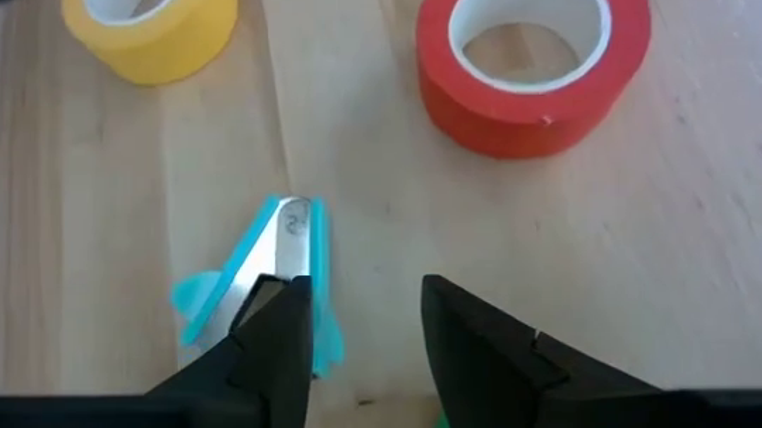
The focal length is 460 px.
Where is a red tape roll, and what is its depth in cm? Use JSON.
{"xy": [510, 119], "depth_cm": 12.2}
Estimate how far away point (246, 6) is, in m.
0.181
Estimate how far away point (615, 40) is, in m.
0.120
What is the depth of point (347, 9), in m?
0.170
